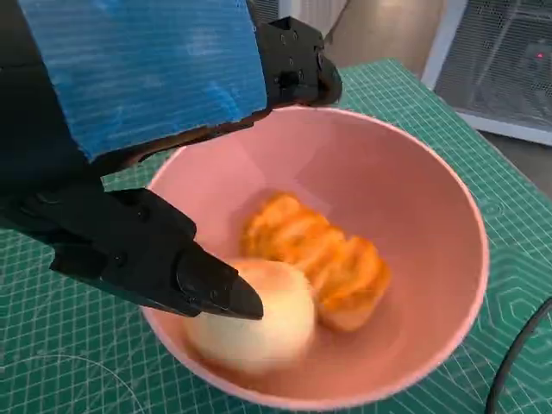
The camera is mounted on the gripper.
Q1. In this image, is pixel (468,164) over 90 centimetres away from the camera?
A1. No

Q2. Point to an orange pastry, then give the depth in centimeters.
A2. (333,260), 21 centimetres

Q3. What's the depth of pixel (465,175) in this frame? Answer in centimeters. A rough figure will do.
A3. 35 centimetres

